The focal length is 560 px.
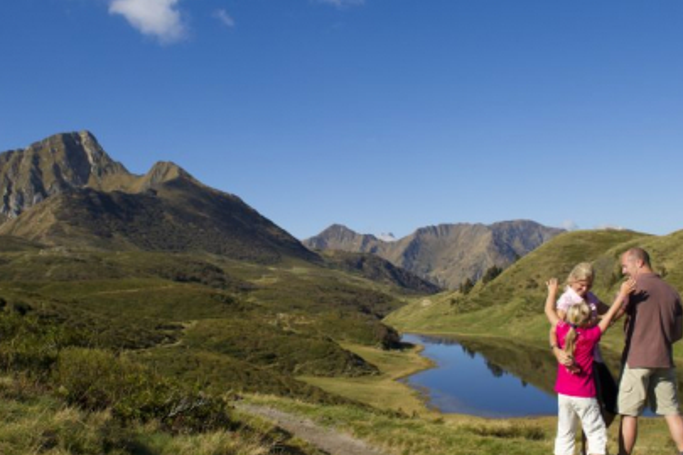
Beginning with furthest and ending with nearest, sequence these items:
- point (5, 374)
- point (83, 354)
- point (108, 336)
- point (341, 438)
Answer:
point (108, 336), point (341, 438), point (83, 354), point (5, 374)

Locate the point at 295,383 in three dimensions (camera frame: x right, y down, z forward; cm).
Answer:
(-480, 1618, 5824)

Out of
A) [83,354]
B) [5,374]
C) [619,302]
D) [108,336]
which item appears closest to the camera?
[619,302]

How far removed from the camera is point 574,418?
10.2m

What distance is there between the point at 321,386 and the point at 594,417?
61.3 meters

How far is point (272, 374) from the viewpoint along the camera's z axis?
189 ft

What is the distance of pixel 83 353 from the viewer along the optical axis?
15.8 meters

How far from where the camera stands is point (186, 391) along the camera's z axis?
46.8 ft

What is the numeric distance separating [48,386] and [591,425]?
10991 mm

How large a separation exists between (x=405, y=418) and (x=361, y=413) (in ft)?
6.33

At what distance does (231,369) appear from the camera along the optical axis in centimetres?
5427

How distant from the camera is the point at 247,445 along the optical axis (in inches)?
447

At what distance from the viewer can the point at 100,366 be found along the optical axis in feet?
49.6

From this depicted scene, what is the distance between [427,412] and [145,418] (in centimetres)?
4828

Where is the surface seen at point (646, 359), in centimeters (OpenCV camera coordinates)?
(523, 227, 984)

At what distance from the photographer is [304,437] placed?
19.8 metres

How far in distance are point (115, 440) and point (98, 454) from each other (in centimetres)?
84

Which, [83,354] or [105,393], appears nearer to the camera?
[105,393]

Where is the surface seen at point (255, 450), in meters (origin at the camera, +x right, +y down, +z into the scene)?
(-1.69, 4.35, 10.96)

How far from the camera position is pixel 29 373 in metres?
13.1

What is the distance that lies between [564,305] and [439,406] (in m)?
56.9

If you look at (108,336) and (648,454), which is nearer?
(648,454)

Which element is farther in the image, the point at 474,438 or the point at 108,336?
the point at 108,336
